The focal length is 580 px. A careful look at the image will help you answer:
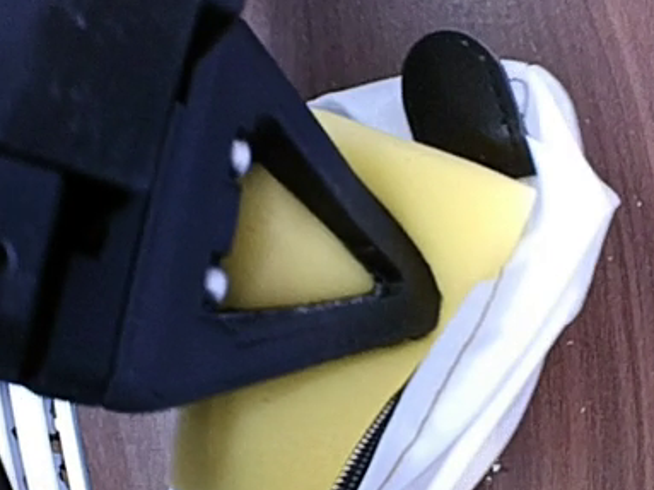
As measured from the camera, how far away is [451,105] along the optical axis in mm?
144

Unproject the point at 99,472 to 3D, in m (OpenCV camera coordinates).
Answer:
(-0.106, 0.108, 0.244)

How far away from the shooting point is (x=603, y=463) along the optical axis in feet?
0.645

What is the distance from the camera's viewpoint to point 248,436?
0.340 feet

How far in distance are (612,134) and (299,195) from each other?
0.470ft

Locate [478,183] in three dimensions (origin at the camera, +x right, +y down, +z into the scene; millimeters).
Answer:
(33, -13, 122)

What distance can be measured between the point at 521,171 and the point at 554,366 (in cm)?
9.6

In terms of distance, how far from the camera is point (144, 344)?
6.9cm

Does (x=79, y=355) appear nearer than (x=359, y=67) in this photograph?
Yes

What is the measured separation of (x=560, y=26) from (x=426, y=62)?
0.286ft

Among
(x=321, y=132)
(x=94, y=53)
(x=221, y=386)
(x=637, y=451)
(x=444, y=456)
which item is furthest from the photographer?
(x=637, y=451)

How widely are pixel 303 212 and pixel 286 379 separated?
32mm

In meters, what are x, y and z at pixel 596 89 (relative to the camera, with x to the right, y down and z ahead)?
(0.101, -0.057, 0.195)

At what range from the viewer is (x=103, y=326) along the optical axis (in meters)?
0.067

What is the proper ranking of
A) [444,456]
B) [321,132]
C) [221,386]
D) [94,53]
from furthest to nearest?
[444,456] → [321,132] → [221,386] → [94,53]

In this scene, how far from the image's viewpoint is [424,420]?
12.3 centimetres

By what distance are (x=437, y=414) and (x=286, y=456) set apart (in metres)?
0.039

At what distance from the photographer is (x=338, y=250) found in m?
0.113

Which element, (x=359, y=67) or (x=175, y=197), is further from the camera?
(x=359, y=67)

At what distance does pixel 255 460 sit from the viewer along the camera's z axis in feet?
0.341

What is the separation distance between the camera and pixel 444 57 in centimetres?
14.4
